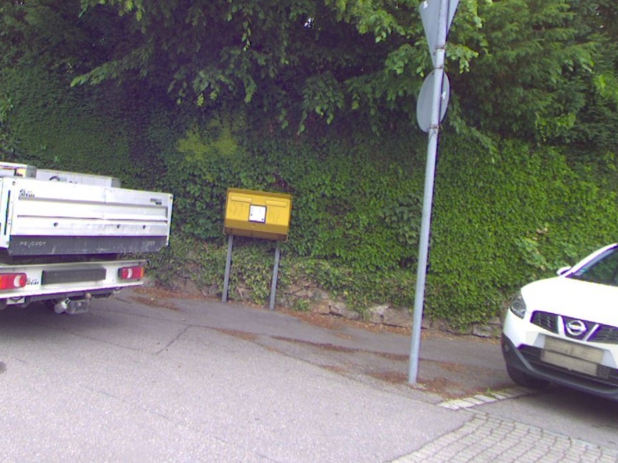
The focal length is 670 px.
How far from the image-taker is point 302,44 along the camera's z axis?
823cm

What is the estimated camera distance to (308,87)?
862cm

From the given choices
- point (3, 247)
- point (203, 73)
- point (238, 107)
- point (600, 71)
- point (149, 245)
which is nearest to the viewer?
point (3, 247)

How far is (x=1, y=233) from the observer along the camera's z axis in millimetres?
4484

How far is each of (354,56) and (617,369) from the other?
14.7 ft

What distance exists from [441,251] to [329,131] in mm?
2118

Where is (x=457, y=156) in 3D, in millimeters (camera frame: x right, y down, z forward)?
(1933, -968, 9262)

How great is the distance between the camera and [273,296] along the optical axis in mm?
9067

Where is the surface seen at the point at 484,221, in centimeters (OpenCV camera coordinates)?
(230, -15, 948)

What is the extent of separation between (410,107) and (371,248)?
187cm

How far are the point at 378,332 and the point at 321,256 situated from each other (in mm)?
1181

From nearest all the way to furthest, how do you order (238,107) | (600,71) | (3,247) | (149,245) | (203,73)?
(3,247)
(149,245)
(203,73)
(238,107)
(600,71)

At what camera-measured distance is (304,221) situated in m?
9.06

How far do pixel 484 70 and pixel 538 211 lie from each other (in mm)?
2446

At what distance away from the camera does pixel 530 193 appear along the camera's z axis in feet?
31.4

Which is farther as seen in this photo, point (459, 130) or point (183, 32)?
point (459, 130)

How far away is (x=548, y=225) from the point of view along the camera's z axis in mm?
9651

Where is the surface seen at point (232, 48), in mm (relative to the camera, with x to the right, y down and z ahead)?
(-963, -2222, 8228)

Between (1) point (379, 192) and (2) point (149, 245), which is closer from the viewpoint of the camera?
(2) point (149, 245)

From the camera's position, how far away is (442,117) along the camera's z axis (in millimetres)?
6572

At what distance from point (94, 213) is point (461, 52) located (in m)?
3.99

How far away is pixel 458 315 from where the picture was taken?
9.62 m

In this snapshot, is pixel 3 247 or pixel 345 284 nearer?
pixel 3 247
